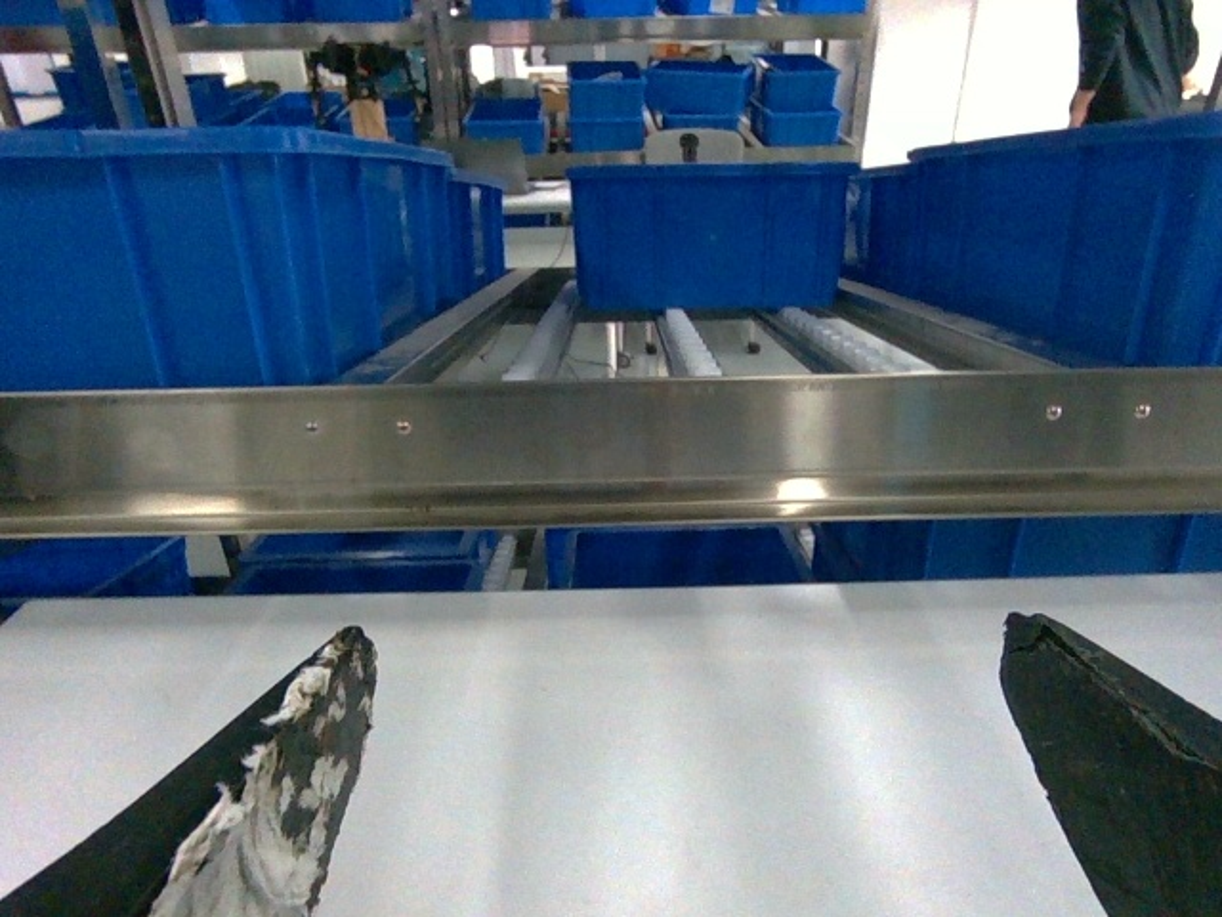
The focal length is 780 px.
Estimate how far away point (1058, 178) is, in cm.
60.4
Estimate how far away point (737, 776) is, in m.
0.42
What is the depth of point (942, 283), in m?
0.84
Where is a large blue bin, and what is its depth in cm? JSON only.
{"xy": [673, 237], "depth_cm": 92.3}
